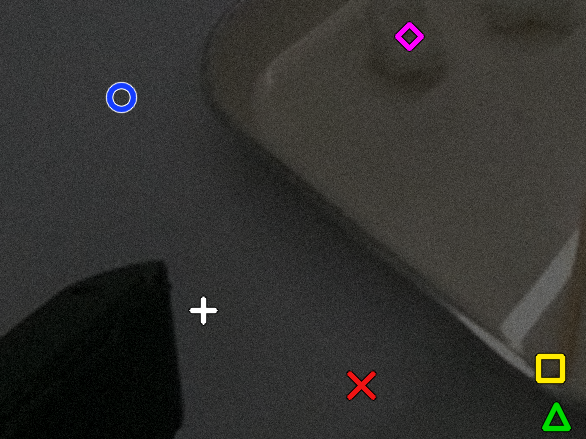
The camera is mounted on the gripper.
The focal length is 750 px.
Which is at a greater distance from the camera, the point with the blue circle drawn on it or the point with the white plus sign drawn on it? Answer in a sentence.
The point with the blue circle drawn on it is further away.

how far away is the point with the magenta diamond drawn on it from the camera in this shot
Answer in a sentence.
It's roughly 7.3 inches from the lens.

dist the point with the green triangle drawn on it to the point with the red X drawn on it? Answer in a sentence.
They're about 1.6 inches apart.

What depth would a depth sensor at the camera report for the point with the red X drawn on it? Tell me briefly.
About 6.2 inches from the camera.

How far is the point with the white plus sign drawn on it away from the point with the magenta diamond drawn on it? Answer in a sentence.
That's roughly 3.3 inches.

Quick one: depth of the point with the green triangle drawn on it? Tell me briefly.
5.8 inches.

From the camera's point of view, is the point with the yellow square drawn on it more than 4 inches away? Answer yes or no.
Yes

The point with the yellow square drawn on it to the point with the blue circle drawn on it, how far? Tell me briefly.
Around 5.3 inches, point to point.

